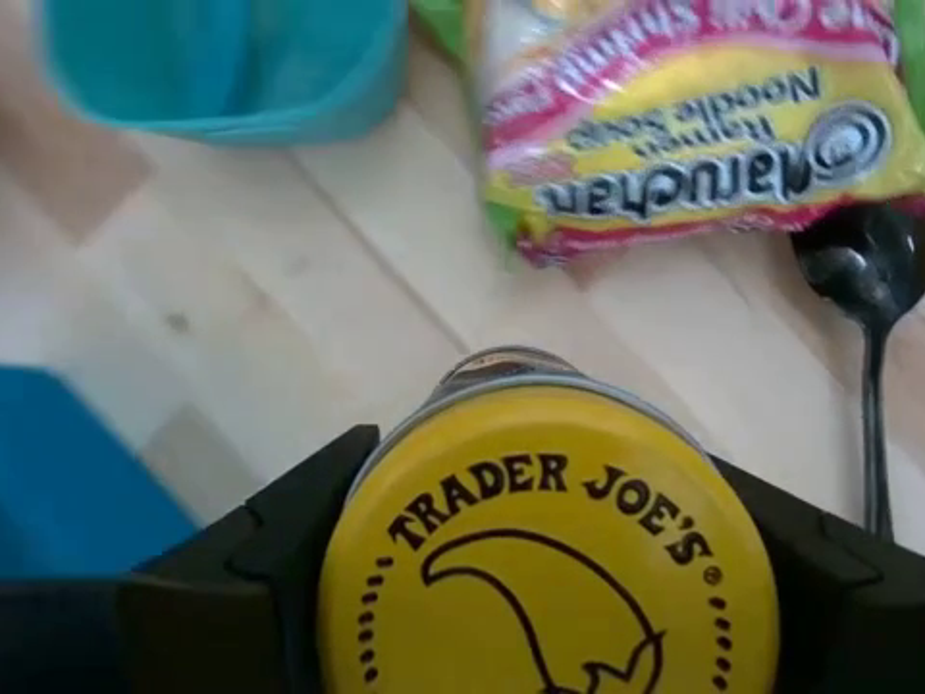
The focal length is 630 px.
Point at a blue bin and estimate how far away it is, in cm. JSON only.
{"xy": [209, 70], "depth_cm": 22.6}
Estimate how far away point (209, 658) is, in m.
0.046
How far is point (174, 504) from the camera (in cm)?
24.5
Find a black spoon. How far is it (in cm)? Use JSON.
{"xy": [868, 251], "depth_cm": 19.8}
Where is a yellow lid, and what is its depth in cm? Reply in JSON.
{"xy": [546, 567], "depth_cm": 6.3}
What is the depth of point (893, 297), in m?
0.196
